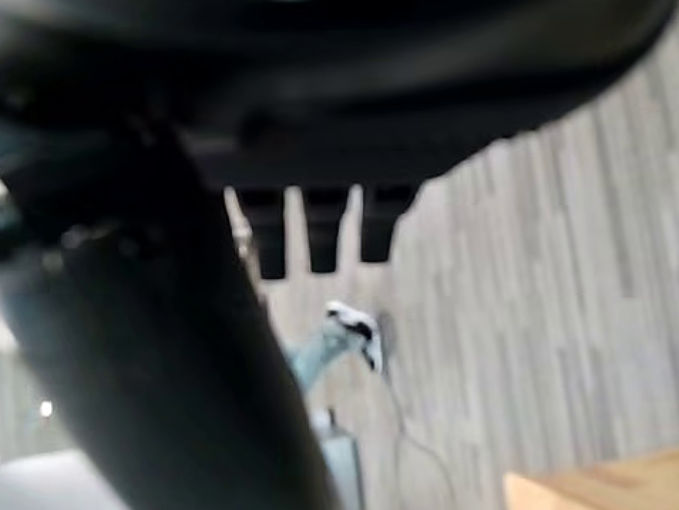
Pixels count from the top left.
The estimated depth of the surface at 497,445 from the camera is 54.7 inches.
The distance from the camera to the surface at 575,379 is 41.3 inches.
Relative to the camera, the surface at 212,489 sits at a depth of 2.8 inches.
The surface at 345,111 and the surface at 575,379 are 46.6 inches apart.
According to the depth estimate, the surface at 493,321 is 52.5 inches from the camera.
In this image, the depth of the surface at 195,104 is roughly 2.4 inches.
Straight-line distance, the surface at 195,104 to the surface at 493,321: 54.4 inches.
